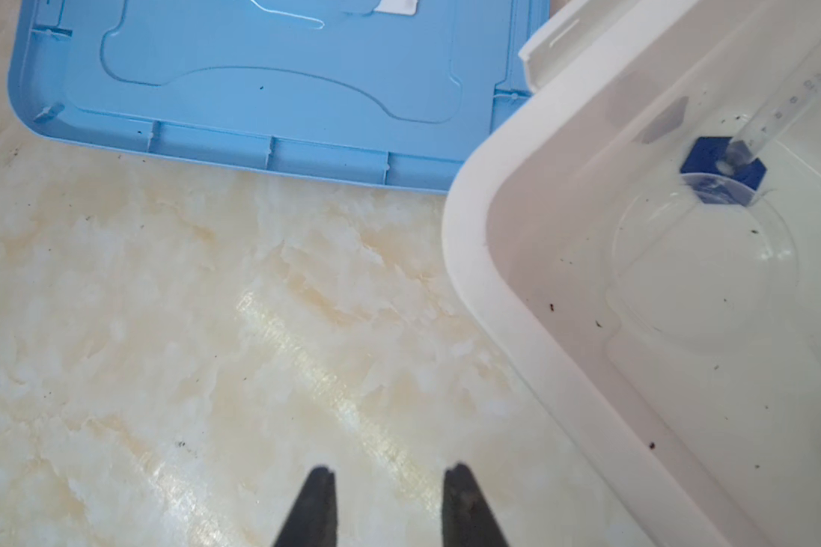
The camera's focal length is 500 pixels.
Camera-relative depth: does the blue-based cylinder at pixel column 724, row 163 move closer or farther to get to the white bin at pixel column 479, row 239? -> closer
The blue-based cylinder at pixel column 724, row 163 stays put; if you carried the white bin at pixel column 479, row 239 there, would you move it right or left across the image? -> right
